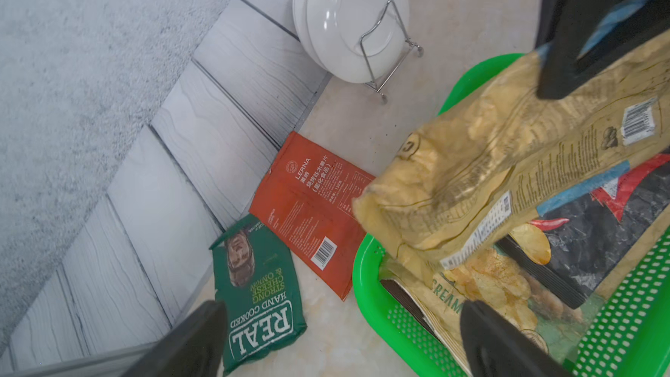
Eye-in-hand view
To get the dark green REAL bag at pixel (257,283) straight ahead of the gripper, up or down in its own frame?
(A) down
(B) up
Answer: A
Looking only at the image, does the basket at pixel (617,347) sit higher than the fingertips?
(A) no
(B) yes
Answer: A
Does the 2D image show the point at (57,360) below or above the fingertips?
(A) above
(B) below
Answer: B
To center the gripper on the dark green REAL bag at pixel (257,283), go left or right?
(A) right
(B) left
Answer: B
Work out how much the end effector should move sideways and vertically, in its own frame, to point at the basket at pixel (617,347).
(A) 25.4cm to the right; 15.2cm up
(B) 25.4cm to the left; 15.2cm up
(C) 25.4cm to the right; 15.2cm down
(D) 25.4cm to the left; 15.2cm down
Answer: C
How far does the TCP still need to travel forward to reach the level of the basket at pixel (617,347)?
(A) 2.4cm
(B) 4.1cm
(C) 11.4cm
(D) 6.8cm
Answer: D
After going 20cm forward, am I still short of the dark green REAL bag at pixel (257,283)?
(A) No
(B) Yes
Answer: B
